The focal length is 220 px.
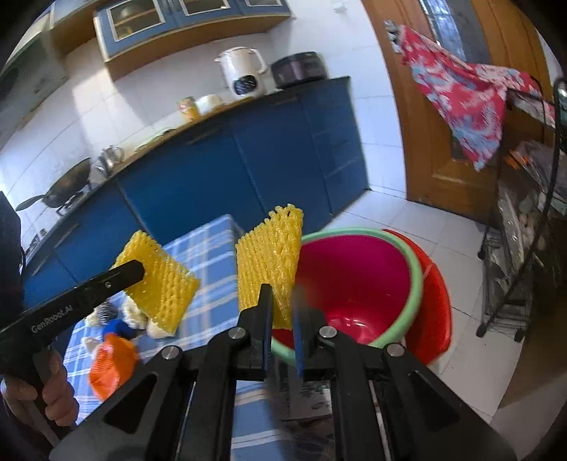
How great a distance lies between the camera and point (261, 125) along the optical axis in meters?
0.827

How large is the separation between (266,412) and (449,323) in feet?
0.838

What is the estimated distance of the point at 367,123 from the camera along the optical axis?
43.26 inches

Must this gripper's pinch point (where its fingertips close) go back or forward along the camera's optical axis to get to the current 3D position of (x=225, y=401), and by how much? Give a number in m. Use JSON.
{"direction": "back", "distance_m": 0.084}

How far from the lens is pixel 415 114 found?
0.804 m

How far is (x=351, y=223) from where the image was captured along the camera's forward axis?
121.3cm

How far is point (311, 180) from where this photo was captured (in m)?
1.082

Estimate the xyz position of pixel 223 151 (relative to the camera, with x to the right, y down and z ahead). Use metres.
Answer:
(-0.225, -0.321, 0.775)

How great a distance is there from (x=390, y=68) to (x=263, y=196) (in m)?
0.915

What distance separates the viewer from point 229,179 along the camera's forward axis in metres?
0.829

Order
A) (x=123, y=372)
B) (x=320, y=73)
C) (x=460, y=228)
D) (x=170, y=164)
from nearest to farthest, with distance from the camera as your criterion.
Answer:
1. (x=123, y=372)
2. (x=170, y=164)
3. (x=460, y=228)
4. (x=320, y=73)

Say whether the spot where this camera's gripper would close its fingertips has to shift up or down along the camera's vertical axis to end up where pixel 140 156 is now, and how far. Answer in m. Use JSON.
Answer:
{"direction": "up", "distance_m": 0.300}

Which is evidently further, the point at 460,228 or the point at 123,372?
the point at 460,228

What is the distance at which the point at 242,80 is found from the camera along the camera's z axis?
810 millimetres

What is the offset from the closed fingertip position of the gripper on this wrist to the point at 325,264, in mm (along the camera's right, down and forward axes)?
(82, 21, 280)

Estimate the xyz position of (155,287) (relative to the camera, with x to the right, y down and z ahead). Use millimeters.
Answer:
(-113, 47, 168)

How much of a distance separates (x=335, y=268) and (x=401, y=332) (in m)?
0.222

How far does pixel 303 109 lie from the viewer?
91.2 cm

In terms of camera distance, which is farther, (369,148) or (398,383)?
(369,148)

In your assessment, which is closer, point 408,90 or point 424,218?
point 408,90

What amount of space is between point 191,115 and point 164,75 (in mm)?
526

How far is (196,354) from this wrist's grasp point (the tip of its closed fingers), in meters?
0.071

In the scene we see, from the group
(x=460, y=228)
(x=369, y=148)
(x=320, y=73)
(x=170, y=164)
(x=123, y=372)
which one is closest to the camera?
(x=123, y=372)

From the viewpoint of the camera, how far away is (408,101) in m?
0.786

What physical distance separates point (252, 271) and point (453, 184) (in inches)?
47.12

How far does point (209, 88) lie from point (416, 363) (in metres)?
1.456

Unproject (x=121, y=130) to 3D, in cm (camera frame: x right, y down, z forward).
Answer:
(-88.7, -57.6, 85.2)
